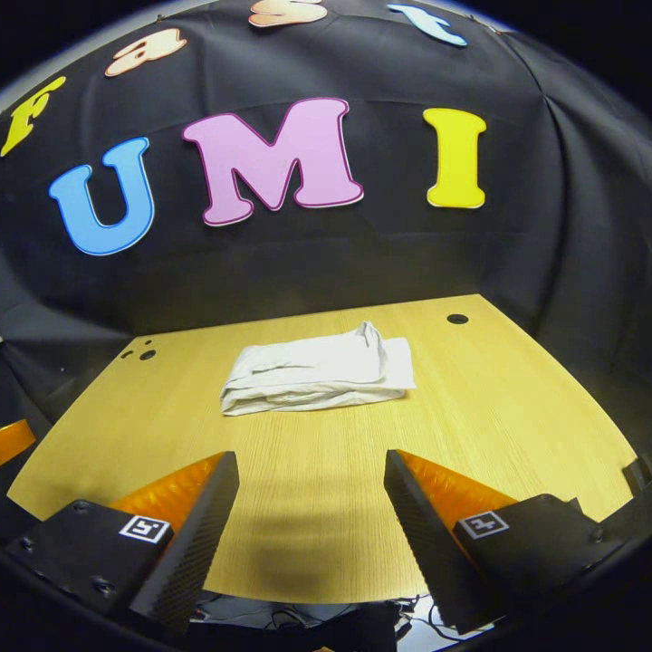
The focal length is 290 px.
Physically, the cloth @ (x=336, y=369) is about 34cm in length.
